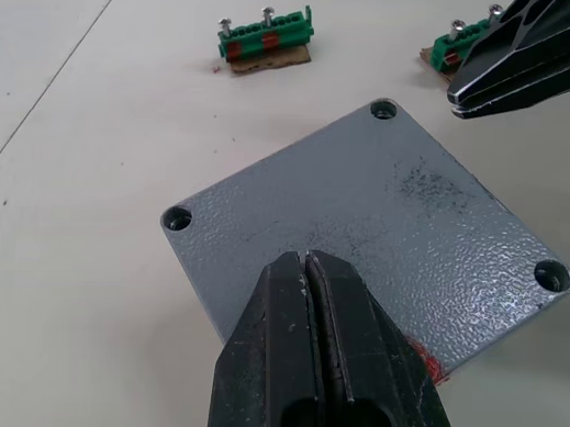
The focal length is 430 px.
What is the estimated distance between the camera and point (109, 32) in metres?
0.253

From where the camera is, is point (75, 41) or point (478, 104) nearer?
point (478, 104)

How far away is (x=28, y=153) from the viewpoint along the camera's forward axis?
0.679 feet

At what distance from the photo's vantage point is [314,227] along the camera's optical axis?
0.115 metres

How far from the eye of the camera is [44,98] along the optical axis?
227 millimetres

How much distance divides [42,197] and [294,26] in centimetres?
14.4

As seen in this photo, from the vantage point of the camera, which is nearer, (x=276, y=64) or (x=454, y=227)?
(x=454, y=227)

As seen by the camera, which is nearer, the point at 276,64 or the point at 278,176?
the point at 278,176

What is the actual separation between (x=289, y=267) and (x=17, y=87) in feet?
0.738

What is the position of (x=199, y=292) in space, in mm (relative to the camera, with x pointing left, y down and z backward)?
(22, 20, -109)

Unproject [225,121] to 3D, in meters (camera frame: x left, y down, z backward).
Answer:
(0.029, -0.045, -0.210)

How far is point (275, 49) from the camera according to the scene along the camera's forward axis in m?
0.220

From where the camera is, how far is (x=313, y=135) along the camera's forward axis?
0.429 ft

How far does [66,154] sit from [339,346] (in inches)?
7.41

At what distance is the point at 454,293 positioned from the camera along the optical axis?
104mm

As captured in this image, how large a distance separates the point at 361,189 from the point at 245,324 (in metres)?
0.062

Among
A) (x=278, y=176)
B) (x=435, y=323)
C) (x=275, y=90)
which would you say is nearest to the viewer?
(x=435, y=323)

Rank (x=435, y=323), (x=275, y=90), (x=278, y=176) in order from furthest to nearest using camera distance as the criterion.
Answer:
(x=275, y=90) → (x=278, y=176) → (x=435, y=323)

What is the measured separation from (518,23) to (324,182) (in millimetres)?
64

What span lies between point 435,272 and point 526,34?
0.062 meters

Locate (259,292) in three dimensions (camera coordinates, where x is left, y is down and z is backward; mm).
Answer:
(5, 15, -79)

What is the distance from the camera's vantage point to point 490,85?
0.416 ft

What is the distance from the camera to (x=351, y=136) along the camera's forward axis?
129 mm
